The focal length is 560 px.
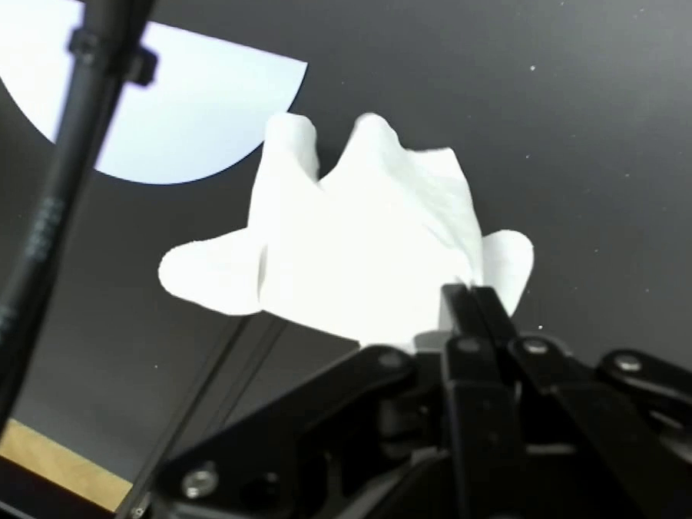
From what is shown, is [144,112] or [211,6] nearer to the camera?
[211,6]

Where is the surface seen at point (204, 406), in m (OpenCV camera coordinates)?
(-0.126, 0.132, 0.511)

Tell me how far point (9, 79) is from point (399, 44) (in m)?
0.305

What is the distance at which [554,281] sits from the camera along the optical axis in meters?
0.423

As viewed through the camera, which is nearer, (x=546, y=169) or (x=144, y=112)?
(x=546, y=169)

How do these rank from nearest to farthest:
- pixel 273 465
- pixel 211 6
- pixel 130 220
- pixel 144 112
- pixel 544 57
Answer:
pixel 273 465
pixel 544 57
pixel 211 6
pixel 144 112
pixel 130 220

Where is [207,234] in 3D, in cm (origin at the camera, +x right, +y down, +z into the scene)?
(-11.2, -2.0, 46.2)

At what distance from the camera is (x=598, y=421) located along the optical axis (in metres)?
0.093

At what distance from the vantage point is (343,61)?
404mm

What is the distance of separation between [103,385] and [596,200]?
1.468 feet

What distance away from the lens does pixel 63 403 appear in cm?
53.4

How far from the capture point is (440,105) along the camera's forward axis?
40.1cm

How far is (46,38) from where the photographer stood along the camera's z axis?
43.7cm

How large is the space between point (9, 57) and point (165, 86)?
5.00 inches

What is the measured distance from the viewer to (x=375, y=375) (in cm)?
11.4

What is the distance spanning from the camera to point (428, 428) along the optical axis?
124 millimetres

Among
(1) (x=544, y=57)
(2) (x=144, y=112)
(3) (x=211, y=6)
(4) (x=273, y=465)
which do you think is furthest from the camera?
(2) (x=144, y=112)

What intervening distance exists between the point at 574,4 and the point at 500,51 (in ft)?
0.180

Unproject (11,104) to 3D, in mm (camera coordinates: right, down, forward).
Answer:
(-265, -123, 458)

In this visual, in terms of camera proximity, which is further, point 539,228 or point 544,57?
point 539,228

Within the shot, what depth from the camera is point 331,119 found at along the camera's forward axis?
417 mm

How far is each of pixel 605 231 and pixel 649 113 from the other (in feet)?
0.284
